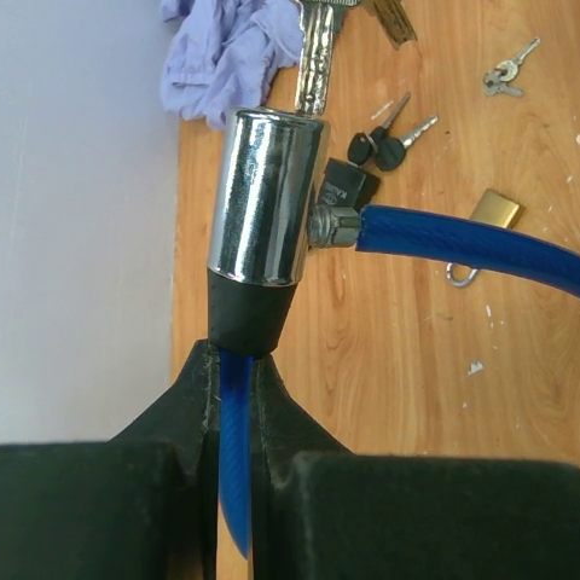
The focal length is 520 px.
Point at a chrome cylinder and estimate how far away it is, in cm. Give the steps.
Location: (274, 139)
Edge pixels: (250, 283), (281, 111)
Span in pixels = sqrt((281 - 250)^2 + (283 - 111)^2) = 175 px
Actual span: about 3.8 cm
Distance = focal length * actual span / span in pixels = 520 * 3.8 / 175 = 11.3 cm
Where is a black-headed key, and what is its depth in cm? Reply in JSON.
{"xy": [392, 148], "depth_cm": 45.8}
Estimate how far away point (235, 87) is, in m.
0.656
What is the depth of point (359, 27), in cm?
52.8
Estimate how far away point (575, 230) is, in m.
0.330
